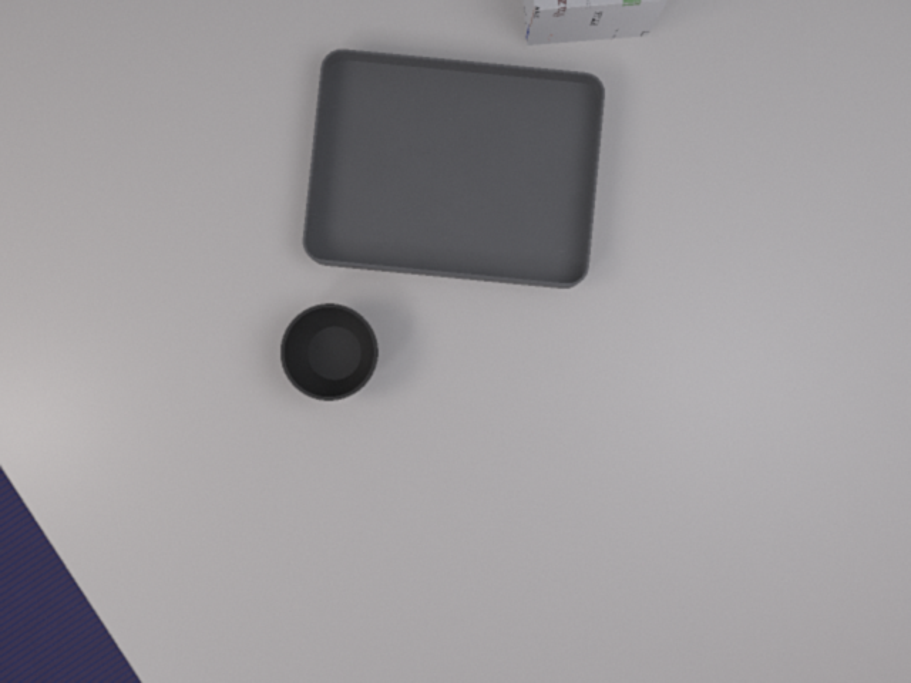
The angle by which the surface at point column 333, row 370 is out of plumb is 90 degrees.
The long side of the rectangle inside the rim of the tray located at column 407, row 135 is 11 inches.
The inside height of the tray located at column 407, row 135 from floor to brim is 1 inch.
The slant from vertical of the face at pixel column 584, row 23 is 0 degrees.
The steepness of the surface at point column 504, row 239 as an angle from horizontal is 0 degrees.
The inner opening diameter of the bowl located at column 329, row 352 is 3 inches.
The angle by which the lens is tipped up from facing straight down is 2 degrees.
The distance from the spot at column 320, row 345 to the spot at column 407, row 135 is 9 inches.
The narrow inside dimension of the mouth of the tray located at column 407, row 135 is 8 inches.
